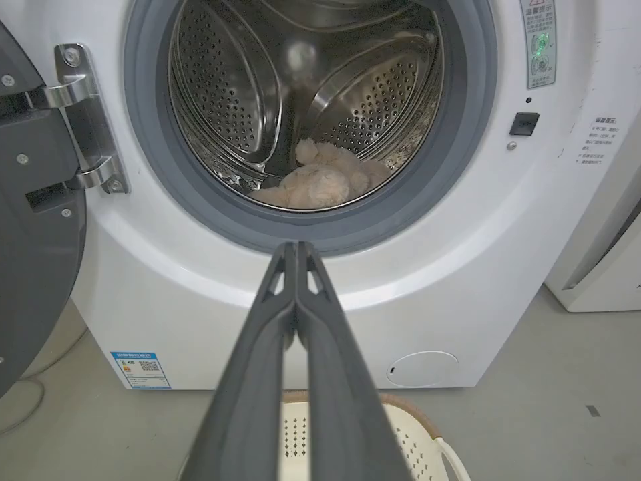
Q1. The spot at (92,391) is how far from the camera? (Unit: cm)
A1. 57.3

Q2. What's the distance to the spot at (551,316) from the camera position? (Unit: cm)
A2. 76.8

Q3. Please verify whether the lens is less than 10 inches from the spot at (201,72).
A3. no

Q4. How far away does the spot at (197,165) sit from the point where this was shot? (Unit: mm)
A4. 402

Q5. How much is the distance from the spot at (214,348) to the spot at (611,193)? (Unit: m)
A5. 0.776

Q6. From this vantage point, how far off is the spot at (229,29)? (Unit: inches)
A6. 22.6

